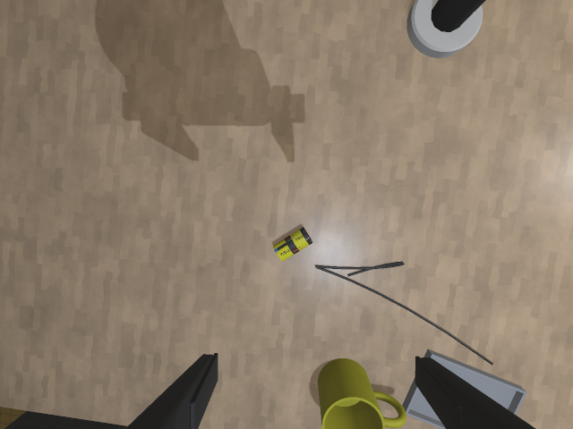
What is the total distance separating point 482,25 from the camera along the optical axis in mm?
400

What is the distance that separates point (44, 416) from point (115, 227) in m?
0.69

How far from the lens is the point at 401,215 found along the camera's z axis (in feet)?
1.38

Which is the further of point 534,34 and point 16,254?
point 16,254

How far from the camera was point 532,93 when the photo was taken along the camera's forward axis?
0.40 m

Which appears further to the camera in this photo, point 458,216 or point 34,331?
point 34,331

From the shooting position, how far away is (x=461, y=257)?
0.42 metres

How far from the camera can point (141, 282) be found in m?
0.44

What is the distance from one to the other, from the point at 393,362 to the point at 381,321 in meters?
0.06

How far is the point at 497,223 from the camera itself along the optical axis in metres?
0.42

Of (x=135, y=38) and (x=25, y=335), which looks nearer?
(x=135, y=38)

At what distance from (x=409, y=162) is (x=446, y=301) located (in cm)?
20.5

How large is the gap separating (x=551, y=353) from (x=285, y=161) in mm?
466

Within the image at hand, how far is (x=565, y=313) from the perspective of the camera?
0.42 metres

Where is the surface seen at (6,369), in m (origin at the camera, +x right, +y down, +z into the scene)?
(-0.433, 0.240, 0.463)

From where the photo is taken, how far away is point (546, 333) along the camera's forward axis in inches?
16.63

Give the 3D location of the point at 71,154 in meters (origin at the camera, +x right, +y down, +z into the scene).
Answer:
(-0.314, -0.088, 0.436)

